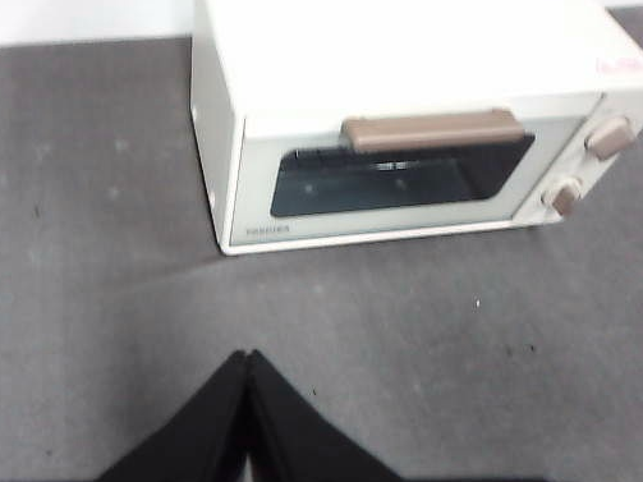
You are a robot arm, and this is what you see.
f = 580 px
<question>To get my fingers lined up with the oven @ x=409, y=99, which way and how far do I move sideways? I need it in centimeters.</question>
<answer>11.9 cm right.</answer>
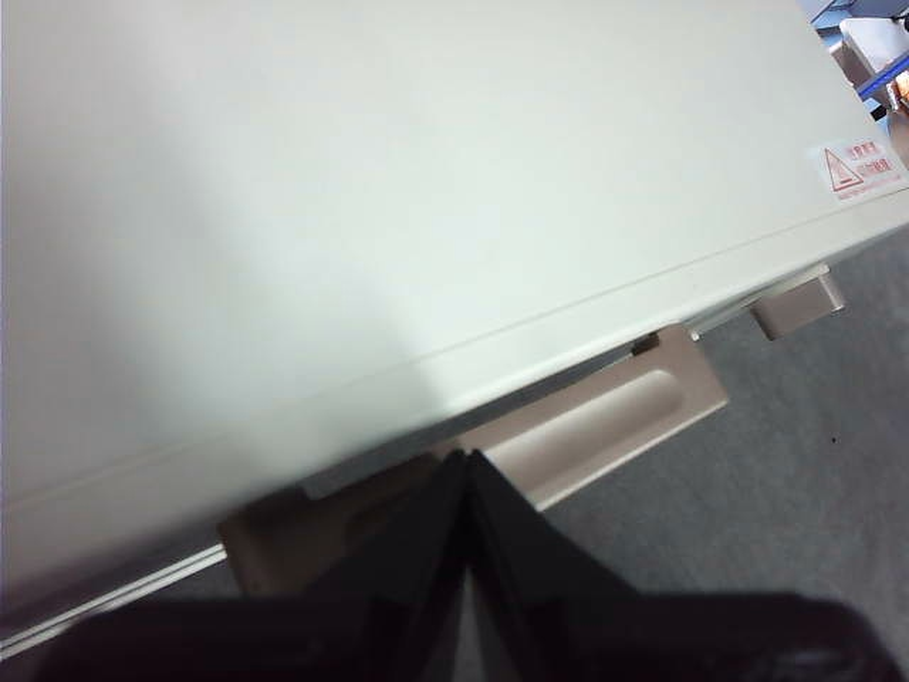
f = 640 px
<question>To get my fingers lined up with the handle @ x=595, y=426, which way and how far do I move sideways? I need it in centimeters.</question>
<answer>3.3 cm right.</answer>
